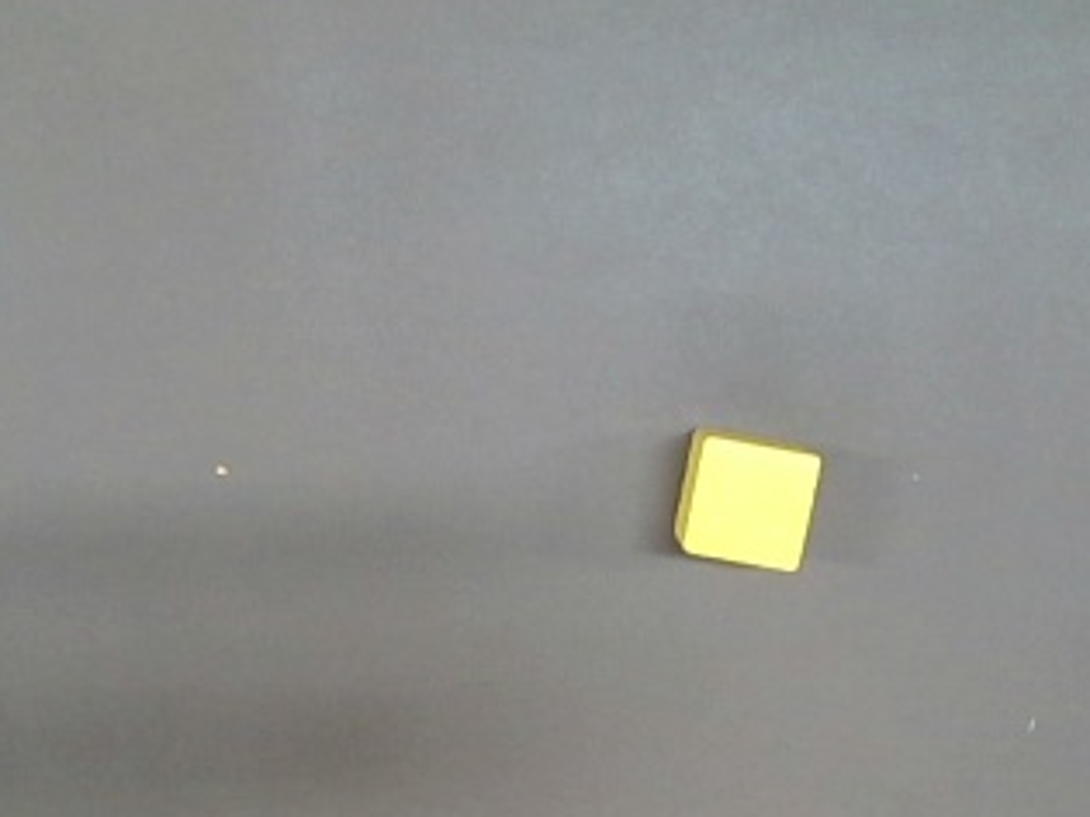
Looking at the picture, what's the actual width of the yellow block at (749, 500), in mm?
55 mm.

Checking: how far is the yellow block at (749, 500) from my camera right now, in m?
0.56 m.

